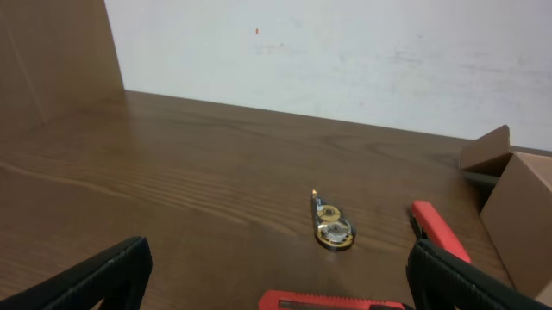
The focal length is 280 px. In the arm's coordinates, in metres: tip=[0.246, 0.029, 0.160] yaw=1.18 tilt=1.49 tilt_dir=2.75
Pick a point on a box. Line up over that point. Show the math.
Box: at (516, 212)
Where the gripper would land: below the picture
Error right in the picture ≈ 0.266 m
Error up in the picture ≈ 0.163 m
Picture right, in the arm's axes = (cos(yaw), sin(yaw)) = (cos(1.18), sin(1.18)) = (0.381, 0.925)
Picture up, in the arm's axes = (-sin(yaw), cos(yaw)) = (-0.925, 0.381)
Move = error right × picture right + error up × picture up = 0.266 × (0.381, 0.925) + 0.163 × (-0.925, 0.381) = (-0.049, 0.308) m
New position = tip + move = (0.246, 0.029) + (-0.049, 0.308) = (0.197, 0.337) m
Distance to move = √((-0.049)² + 0.308²) = 0.312 m
Already lined up (within 0.02 m)? 0.312 ≥ 0.02, so no
